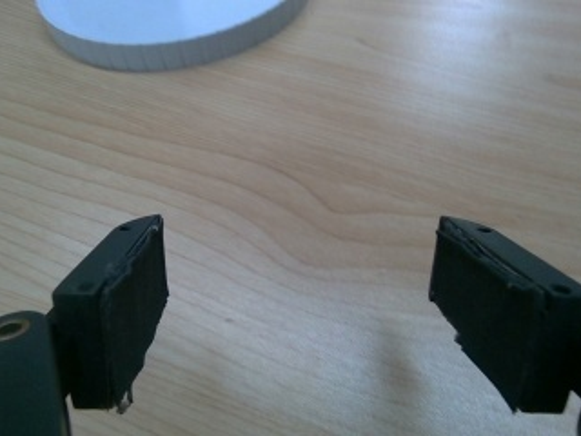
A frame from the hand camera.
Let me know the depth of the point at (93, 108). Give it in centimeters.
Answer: 18.9
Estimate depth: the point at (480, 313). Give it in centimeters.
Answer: 8.1
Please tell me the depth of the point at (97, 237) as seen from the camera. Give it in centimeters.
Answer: 14.9
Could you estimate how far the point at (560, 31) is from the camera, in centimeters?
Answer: 21.3
